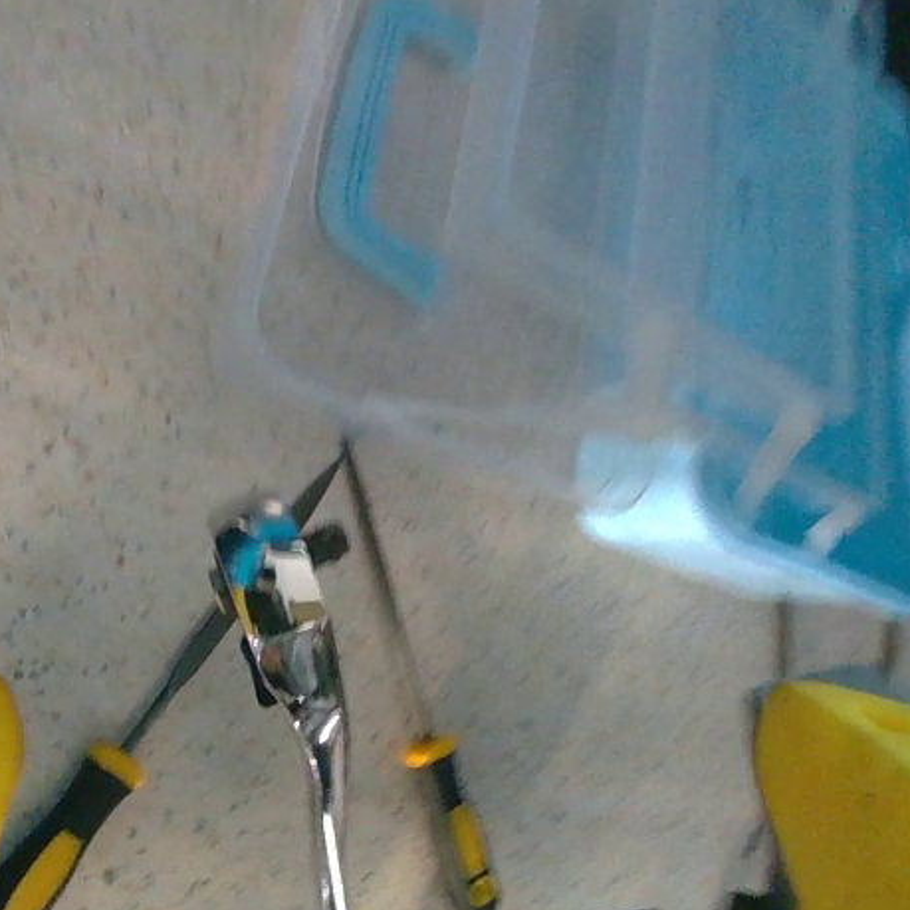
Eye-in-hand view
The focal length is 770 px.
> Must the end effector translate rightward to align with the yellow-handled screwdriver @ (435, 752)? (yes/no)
yes
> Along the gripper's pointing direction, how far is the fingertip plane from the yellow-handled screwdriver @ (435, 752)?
The yellow-handled screwdriver @ (435, 752) is 5 inches ahead.
